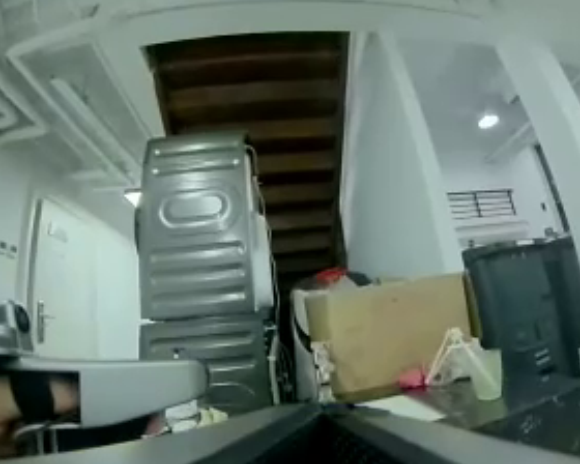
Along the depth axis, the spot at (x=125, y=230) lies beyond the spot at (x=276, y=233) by 3 feet.
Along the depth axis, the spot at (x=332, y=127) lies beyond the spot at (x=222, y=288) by 3 feet.
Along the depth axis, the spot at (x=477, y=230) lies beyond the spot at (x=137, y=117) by 12 feet.
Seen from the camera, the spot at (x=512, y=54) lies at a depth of 5 feet.
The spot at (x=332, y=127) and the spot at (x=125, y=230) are 9 feet apart.
